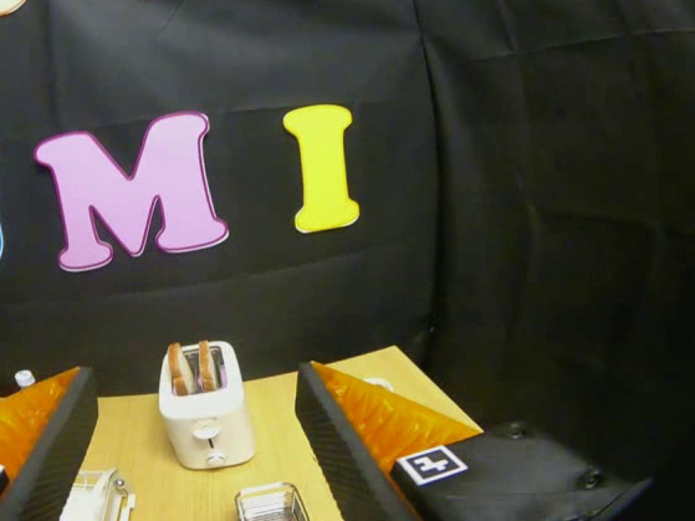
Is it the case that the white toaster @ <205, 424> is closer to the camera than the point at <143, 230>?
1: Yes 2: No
1

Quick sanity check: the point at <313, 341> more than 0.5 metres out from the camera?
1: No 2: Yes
2

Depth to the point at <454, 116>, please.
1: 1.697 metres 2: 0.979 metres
2

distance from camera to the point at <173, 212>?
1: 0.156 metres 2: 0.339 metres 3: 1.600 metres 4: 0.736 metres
4

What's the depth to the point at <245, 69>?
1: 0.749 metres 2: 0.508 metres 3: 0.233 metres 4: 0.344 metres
1

